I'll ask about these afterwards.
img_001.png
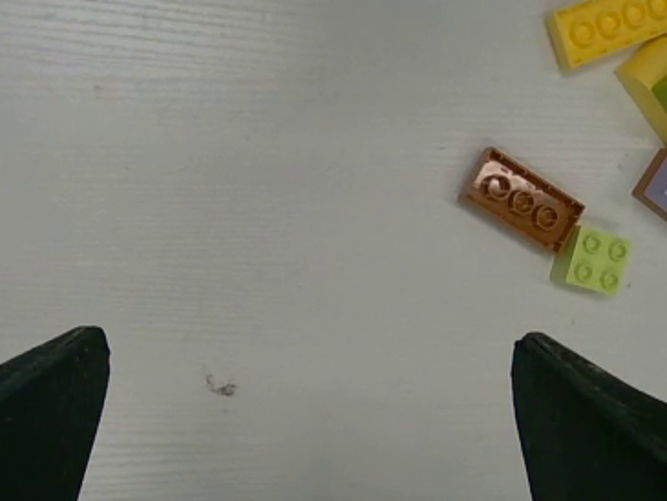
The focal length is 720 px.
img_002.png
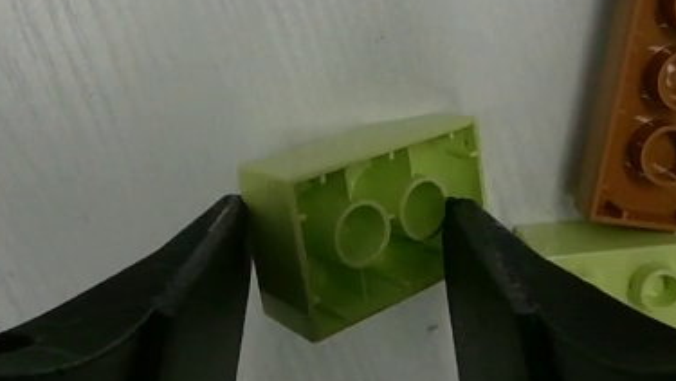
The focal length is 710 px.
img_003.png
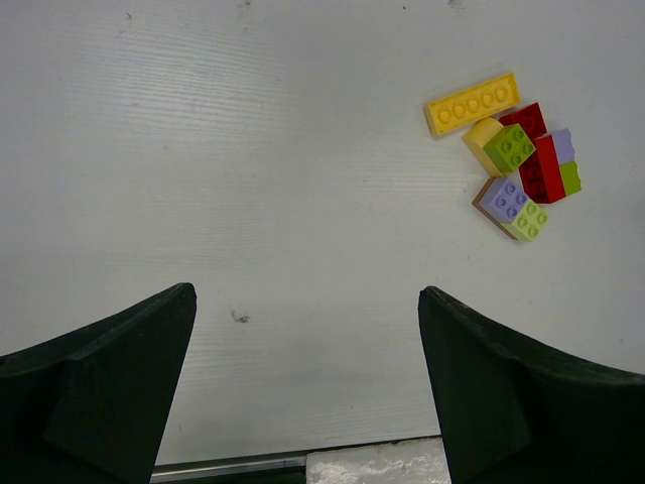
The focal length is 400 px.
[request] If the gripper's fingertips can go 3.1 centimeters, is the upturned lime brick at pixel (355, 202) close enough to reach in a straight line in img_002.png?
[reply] Yep
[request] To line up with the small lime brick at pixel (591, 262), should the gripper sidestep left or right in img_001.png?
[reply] right
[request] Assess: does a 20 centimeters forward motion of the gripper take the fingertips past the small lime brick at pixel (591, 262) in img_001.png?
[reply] Yep
